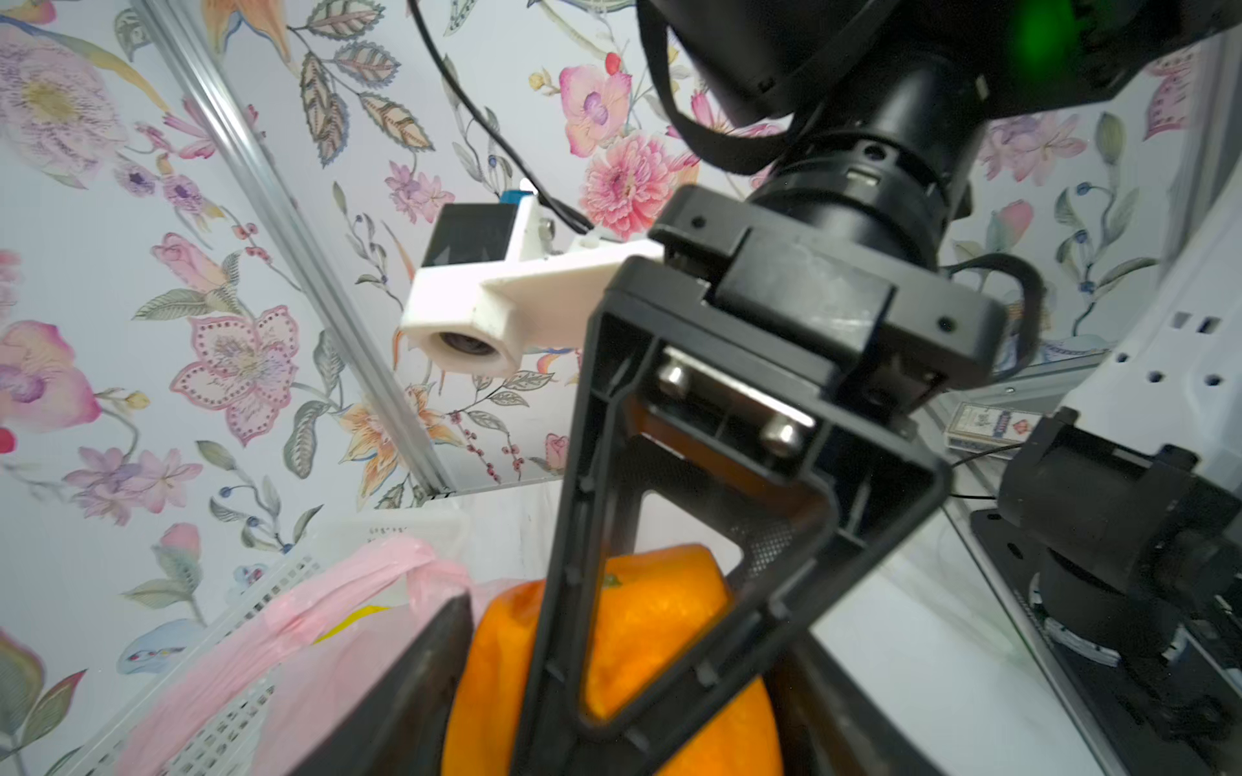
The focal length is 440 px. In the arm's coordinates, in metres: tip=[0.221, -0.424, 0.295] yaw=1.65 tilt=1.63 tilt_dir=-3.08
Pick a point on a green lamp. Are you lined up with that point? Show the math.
Green lamp: at (1041, 34)
Spot straight below the gripper: (615, 624)
Gap right in the image ≈ 0.132 m
Gap up in the image ≈ 0.059 m
Image right, in the arm's axes = (cos(yaw), sin(yaw)) = (cos(1.65), sin(1.65)) = (-0.079, 0.997)
Image up, in the arm's axes = (-sin(yaw), cos(yaw)) = (-0.997, -0.079)
Move = gap right * image right + gap up * image up = 0.132 * (-0.079, 0.997) + 0.059 * (-0.997, -0.079) = (-0.069, 0.127) m
New position = tip + move = (0.221, -0.424) + (-0.069, 0.127) = (0.152, -0.297) m
Length of the move = sqrt((-0.069)^2 + 0.127^2) = 0.145 m
Lined up (within 0.02 m)? 0.145 >= 0.02, so no
